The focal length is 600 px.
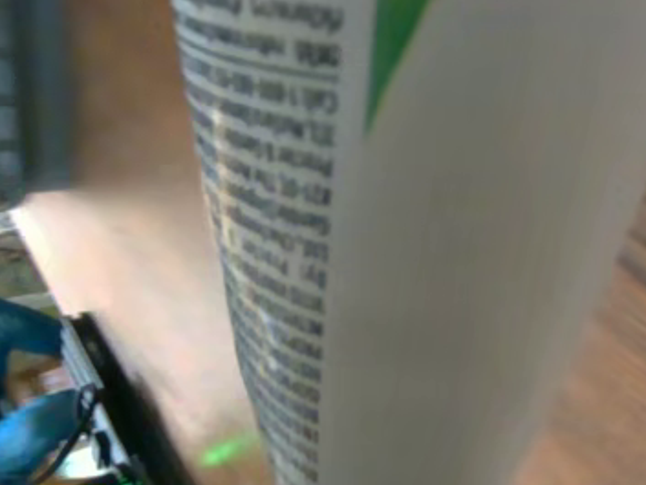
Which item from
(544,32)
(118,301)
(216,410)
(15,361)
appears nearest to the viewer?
(544,32)

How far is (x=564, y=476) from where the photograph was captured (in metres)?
0.178

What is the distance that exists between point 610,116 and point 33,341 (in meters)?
1.969

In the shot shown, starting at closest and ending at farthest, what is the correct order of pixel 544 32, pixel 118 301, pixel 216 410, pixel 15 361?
1. pixel 544 32
2. pixel 216 410
3. pixel 118 301
4. pixel 15 361

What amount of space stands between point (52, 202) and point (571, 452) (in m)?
0.568

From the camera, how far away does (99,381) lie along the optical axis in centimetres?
51.5

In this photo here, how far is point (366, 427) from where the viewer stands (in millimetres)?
62

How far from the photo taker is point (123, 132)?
17.07 inches

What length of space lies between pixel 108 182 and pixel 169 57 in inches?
5.93

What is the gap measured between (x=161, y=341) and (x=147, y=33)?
20.7cm

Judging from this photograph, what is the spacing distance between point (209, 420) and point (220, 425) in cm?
1.5

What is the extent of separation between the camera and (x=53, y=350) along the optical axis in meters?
1.834

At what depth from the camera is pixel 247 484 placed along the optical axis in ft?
1.176

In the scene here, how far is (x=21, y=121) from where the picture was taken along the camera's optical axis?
20.52 inches

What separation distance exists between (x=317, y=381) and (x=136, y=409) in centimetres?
47.6

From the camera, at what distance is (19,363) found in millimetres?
1786

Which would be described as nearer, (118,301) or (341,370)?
(341,370)

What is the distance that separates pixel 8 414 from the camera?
1.788m

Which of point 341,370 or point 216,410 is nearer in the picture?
point 341,370

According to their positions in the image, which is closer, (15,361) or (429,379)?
(429,379)

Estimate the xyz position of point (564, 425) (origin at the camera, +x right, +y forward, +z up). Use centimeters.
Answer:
(7.5, 17.6, -5.7)

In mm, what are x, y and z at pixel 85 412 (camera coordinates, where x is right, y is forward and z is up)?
(-197, 507, -142)

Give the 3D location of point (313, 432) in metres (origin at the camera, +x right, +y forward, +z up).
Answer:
(-0.001, 0.064, -0.021)
